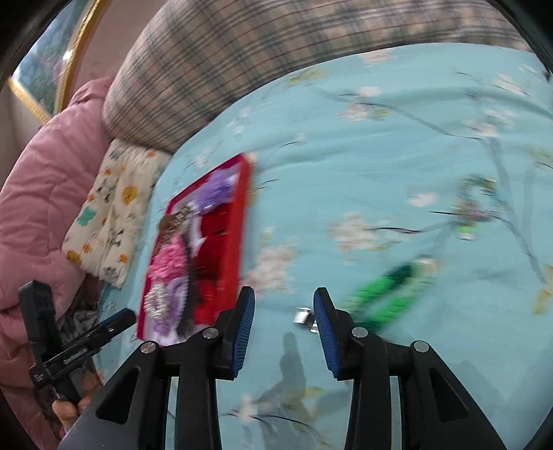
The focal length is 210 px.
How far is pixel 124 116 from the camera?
0.44 meters

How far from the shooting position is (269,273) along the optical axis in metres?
0.21

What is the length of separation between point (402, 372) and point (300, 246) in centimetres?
15.7

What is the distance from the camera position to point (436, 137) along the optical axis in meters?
0.17

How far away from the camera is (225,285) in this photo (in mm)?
207

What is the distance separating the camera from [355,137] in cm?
23.5

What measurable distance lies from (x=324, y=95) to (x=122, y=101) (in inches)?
22.23

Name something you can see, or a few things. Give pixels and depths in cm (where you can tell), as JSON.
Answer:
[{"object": "beaded bracelet", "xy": [477, 204]}, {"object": "green braided bracelet", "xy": [384, 291]}, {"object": "tray", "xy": [233, 231], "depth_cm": 24.8}, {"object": "metal watch band", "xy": [306, 317]}, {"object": "pink quilt", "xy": [38, 180]}]

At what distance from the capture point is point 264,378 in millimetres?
157

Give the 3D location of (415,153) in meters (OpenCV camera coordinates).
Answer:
(0.144, -0.089, 0.182)

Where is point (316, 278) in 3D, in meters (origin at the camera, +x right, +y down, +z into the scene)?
(0.032, 0.037, 0.185)

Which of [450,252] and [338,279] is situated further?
[338,279]

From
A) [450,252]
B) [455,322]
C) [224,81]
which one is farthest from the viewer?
[224,81]

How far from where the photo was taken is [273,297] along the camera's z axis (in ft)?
0.65

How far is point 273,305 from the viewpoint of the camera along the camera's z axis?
195mm

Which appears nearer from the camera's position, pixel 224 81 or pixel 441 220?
pixel 441 220

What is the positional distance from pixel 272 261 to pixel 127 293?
1.418ft

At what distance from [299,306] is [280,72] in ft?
1.39
